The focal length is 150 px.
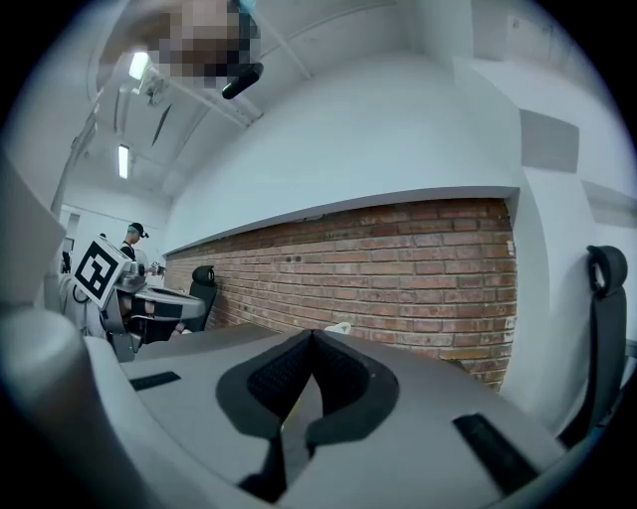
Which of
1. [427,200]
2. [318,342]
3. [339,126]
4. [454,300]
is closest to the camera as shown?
[318,342]

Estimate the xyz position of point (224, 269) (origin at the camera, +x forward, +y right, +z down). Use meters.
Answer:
(1.212, -0.820, 0.122)

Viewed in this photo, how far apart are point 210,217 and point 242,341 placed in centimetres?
121.6

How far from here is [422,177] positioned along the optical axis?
462mm

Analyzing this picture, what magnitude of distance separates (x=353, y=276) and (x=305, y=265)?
0.273 m

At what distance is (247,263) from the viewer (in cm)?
105.9

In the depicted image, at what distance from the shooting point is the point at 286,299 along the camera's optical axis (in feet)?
2.742

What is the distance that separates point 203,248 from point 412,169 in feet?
6.665

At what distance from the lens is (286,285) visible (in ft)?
2.798

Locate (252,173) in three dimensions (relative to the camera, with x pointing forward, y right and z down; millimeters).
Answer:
(1013, -493, -631)

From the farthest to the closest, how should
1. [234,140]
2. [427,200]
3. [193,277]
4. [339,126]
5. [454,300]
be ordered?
[234,140]
[193,277]
[339,126]
[427,200]
[454,300]

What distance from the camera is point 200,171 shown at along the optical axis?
6.267ft

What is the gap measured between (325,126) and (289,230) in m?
0.674

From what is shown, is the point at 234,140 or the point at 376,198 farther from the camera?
the point at 234,140

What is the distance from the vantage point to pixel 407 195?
1.696 feet

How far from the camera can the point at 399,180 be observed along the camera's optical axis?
0.505 metres

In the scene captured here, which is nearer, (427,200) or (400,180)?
(400,180)

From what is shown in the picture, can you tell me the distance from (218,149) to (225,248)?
164.1cm

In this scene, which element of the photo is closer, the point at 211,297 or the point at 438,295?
the point at 438,295

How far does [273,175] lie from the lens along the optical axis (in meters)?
0.876

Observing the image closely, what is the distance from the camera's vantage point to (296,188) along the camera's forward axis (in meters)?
0.754

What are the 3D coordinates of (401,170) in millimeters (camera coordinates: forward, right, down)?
(503, 334, -339)

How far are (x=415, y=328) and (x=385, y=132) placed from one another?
876 mm
